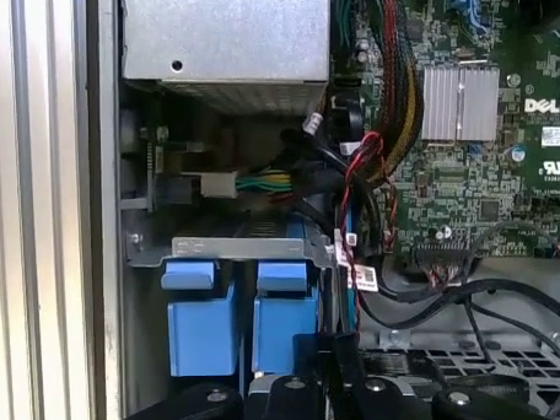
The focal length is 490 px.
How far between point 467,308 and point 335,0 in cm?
19.9

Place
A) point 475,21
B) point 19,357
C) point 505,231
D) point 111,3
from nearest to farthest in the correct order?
point 111,3 → point 475,21 → point 505,231 → point 19,357

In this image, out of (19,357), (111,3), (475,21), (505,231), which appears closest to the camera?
(111,3)

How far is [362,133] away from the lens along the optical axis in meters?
0.266

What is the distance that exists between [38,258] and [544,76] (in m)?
0.339

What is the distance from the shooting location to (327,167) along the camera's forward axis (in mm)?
243

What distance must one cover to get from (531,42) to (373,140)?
132 millimetres

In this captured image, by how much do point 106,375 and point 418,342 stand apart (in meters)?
0.222

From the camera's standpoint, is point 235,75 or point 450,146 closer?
point 235,75

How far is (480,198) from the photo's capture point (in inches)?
11.67

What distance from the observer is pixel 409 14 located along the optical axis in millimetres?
283

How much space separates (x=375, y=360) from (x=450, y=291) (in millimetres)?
63

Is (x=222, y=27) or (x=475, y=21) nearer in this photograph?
(x=222, y=27)

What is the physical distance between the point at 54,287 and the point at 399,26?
26.5cm

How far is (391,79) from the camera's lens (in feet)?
0.727

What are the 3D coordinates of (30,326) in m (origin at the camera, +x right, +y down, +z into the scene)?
(-0.166, 0.077, 0.324)

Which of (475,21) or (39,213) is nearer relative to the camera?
(475,21)

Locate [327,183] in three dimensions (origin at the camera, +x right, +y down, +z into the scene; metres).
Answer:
(0.023, -0.013, 0.241)

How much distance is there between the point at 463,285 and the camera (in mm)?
302

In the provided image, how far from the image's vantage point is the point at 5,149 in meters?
0.313

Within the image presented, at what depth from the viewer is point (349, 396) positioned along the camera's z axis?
108 mm

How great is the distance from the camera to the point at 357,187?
23.9cm

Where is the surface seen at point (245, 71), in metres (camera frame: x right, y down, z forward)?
(-0.010, -0.042, 0.146)
